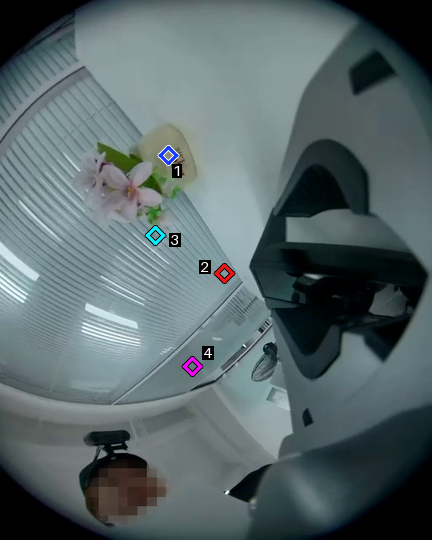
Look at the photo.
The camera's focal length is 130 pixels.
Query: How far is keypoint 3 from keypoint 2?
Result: about 37.2 cm
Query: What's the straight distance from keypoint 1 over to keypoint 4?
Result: about 129.7 cm
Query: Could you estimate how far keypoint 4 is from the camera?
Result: about 94.0 cm
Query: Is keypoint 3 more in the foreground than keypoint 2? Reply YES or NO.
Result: YES
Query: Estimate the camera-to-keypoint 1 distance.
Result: about 15.4 cm
